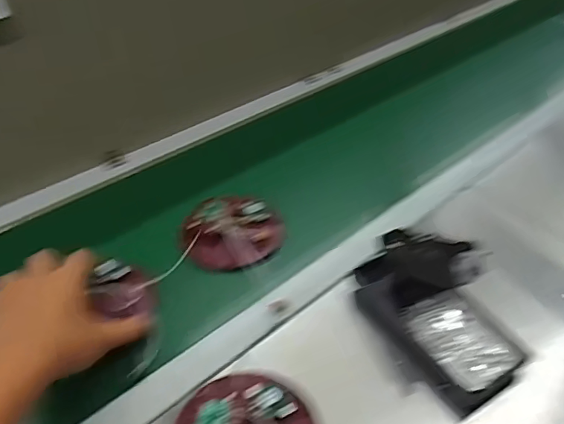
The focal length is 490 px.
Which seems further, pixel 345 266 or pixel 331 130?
pixel 331 130

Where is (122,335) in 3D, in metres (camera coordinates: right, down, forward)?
(-0.144, 0.111, 0.444)

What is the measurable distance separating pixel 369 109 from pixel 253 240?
724mm

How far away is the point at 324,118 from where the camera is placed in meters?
1.231

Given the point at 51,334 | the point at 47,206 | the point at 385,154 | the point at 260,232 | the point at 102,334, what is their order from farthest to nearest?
the point at 385,154
the point at 47,206
the point at 260,232
the point at 102,334
the point at 51,334

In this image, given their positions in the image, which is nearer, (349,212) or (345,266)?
(345,266)

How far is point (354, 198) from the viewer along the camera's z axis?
128.9cm

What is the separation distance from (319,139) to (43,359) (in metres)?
0.990

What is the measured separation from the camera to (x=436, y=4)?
1055 mm

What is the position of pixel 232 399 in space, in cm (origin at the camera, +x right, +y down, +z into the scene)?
(-4.1, 15.3, 40.5)

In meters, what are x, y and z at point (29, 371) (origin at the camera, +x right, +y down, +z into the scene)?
(-0.173, 0.109, 0.338)

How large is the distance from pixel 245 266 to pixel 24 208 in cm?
33.0

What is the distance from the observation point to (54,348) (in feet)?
1.189

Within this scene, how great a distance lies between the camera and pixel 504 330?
449mm

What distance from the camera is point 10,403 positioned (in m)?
0.314

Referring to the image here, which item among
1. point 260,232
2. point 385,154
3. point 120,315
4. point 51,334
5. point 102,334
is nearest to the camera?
point 51,334

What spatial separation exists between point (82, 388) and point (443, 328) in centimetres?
33.9

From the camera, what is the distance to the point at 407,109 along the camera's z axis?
1.135m

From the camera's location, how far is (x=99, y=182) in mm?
698

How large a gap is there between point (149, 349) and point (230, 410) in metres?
0.126

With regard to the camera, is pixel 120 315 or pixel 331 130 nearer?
pixel 120 315

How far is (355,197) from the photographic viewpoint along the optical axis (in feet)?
4.223

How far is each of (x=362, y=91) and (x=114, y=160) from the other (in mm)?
668
